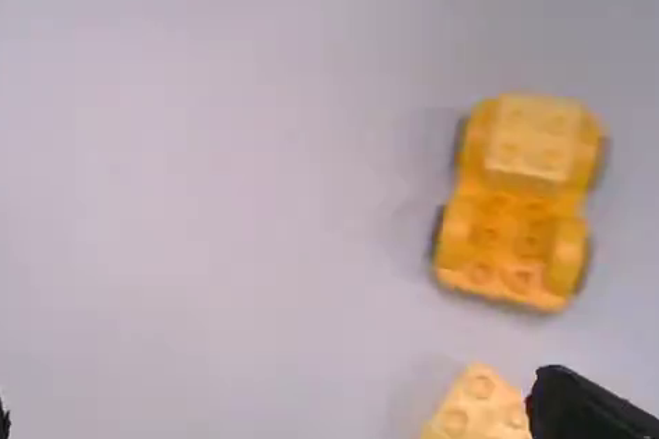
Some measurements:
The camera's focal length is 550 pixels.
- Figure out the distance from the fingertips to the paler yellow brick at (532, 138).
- 18.5 centimetres
